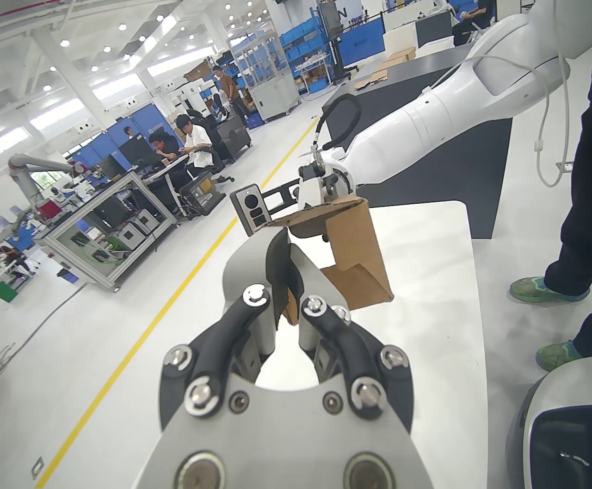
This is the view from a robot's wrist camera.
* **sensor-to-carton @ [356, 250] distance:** 16.8 cm
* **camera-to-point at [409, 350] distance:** 40.3 cm
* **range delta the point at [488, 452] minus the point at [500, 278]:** -37.8 cm
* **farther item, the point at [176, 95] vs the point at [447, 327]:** the point at [176, 95]
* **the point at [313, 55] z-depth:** 475.0 cm
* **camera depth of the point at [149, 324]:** 185.1 cm
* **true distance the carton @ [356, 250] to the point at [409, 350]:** 34.8 cm
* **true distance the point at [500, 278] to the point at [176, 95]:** 473.2 cm
